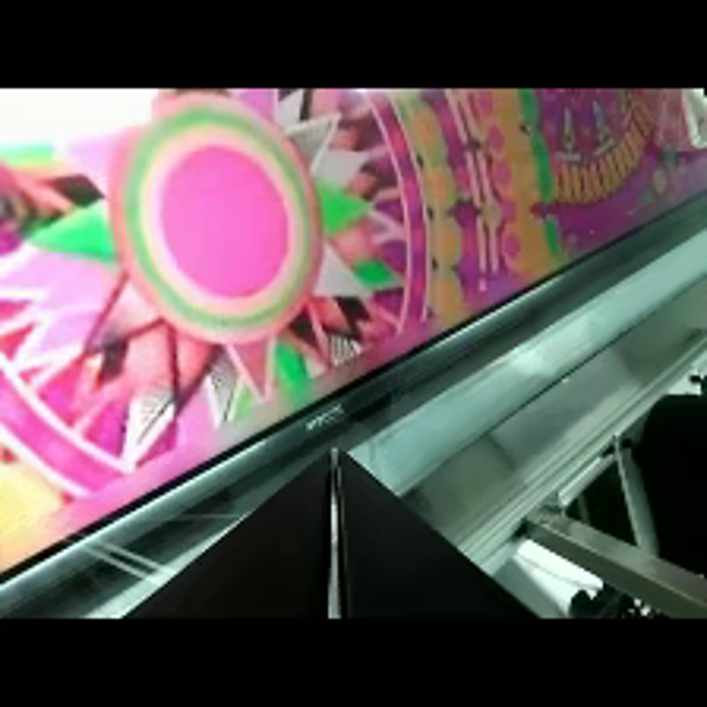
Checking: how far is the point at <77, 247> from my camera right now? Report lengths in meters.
0.331 meters

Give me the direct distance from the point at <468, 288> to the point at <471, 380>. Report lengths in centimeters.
6.4 centimeters

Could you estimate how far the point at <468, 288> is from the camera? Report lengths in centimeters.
52.2 centimeters

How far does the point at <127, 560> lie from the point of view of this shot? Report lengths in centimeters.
35.0 centimeters

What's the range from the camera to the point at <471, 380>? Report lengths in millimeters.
507 millimeters

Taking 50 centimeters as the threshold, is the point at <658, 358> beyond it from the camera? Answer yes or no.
Yes

